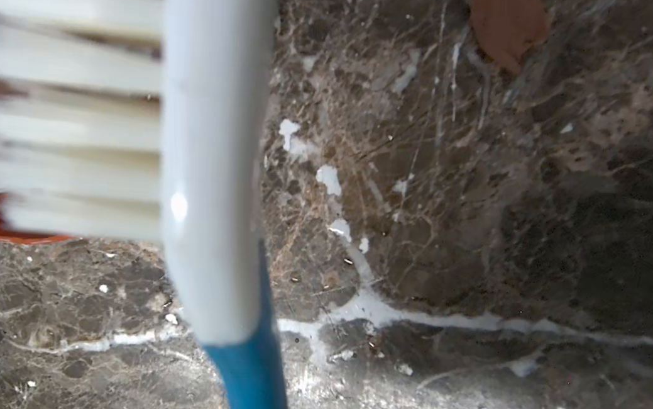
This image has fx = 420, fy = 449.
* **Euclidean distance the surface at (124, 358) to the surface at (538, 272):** 18.0 centimeters
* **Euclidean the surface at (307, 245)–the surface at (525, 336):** 8.5 centimeters
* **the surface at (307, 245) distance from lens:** 17.4 centimeters
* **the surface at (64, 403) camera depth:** 19.3 centimeters
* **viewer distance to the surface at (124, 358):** 18.7 centimeters
